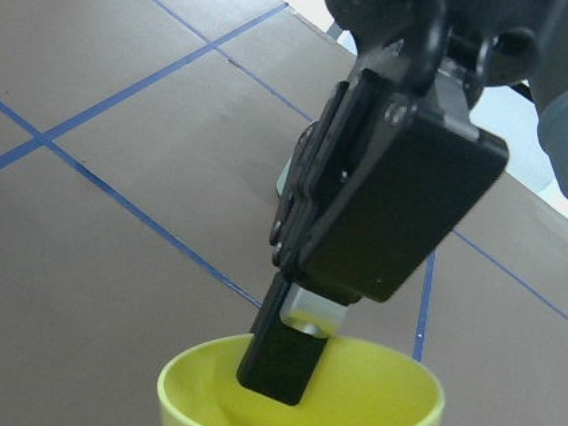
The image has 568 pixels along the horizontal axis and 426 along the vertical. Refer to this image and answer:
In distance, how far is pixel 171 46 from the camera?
2.597 ft

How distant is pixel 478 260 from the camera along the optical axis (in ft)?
2.885

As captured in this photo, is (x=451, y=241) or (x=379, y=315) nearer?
(x=379, y=315)

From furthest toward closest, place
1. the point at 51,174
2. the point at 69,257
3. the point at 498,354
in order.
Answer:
the point at 498,354
the point at 51,174
the point at 69,257

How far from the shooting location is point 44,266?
43.5 cm

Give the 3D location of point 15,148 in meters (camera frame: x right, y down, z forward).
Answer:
(-0.221, -0.053, 0.498)

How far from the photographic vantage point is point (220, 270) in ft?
1.789

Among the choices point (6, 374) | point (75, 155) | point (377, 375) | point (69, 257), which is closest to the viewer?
point (377, 375)

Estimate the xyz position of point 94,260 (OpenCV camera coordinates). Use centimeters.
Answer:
(-14.4, 3.6, 46.7)

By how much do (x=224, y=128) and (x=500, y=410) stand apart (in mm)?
420

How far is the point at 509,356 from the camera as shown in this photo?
0.743 metres

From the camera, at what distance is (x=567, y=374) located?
2.606ft

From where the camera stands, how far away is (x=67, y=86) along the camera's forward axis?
59.8 centimetres

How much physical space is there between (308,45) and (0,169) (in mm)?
727

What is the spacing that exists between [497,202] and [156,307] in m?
0.777

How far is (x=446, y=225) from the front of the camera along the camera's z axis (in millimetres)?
165

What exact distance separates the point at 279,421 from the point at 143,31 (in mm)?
654

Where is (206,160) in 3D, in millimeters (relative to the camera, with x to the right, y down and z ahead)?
(-82, -55, 651)

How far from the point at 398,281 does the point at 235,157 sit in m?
0.526

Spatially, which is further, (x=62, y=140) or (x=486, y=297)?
(x=486, y=297)

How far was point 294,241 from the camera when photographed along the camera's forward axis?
0.200 meters

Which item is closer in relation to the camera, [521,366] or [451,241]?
[521,366]

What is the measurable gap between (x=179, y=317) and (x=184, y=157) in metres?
0.207
